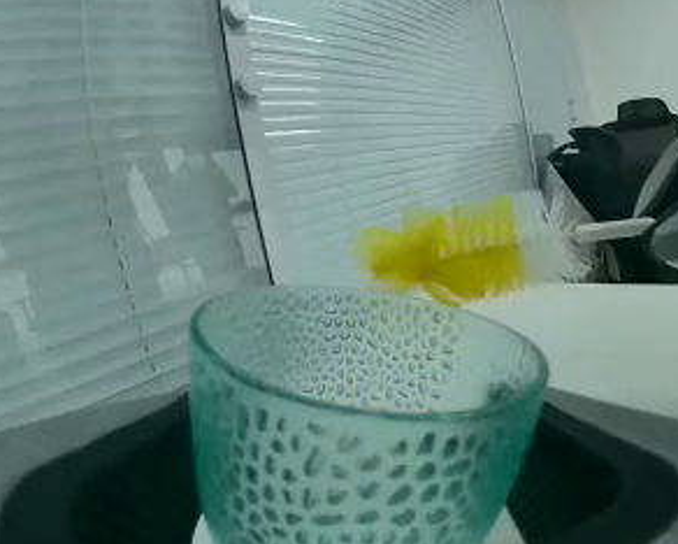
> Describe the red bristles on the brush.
The bristles are yellow and white, not red.
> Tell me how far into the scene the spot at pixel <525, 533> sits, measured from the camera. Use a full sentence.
The spot at pixel <525, 533> sits 6.6 centimetres from the camera.
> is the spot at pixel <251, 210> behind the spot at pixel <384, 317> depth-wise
Yes
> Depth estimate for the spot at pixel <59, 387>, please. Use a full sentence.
The camera is separated from the spot at pixel <59, 387> by 28.9 centimetres.
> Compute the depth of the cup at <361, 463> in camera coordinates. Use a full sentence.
The camera is separated from the cup at <361, 463> by 4.5 centimetres.
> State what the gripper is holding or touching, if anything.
It appears to be holding a translucent, textured cup between its dark fingers.
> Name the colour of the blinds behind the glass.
The blinds are white or pale grey.
